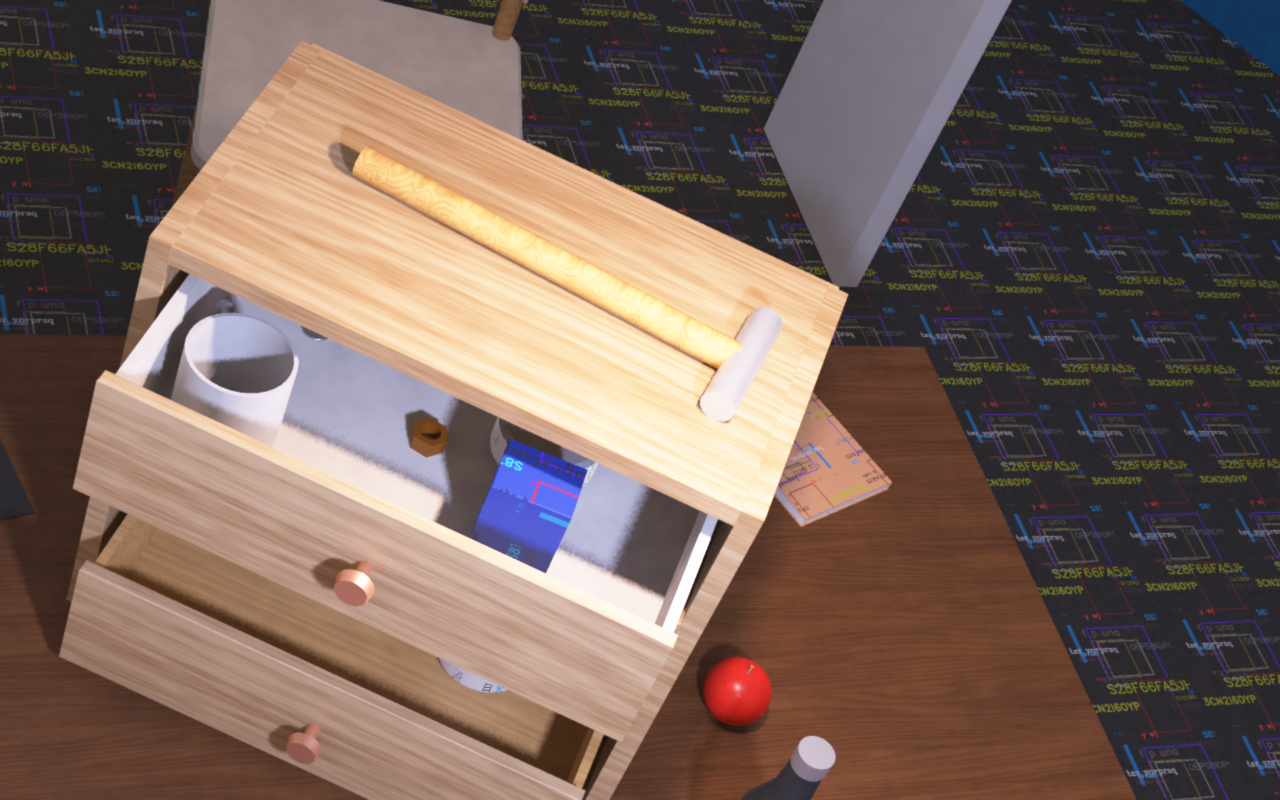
The box at [528, 505] lies at a distance from the nut at [425, 443] of about 13 cm.
From where the picture was taken, the hammer at [589, 282] is about 168 cm away.
distance from point [1177, 390] to the mug at [240, 368] is roughly 258 cm
The distance from the camera to the mug at [240, 368] comes out to 169 cm.
Between point [1177, 390] and the nut at [425, 443], the one that lies farther from the camera is point [1177, 390].
The box at [528, 505] sits 162 cm from the camera.
As for point [1119, 351] and point [401, 269], the farther away is point [1119, 351].
The Euclidean distance from the hammer at [589, 282] to point [1119, 351] measures 246 cm.
